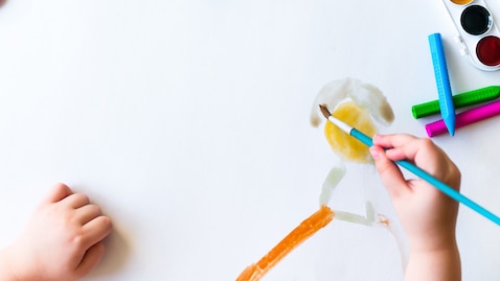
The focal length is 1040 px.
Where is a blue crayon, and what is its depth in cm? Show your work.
Position in the image: (442, 82)
Endpoints: (434, 33), (452, 135)
Size in the image = sqrt((452 - 434)^2 + (135 - 33)^2) = 104 px
True size ≈ 8.6 cm
Depth = focal length * true size / size in the image = 1040 * 8.6 / 104 = 86.0 cm
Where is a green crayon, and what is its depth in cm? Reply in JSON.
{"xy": [462, 99], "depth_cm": 87.6}
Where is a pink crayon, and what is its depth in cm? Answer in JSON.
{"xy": [475, 115], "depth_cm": 87.3}
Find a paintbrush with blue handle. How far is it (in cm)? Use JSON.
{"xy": [417, 171], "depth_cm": 76.2}
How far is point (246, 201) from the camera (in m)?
0.872
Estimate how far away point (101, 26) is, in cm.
88.2
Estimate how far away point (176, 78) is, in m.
0.878
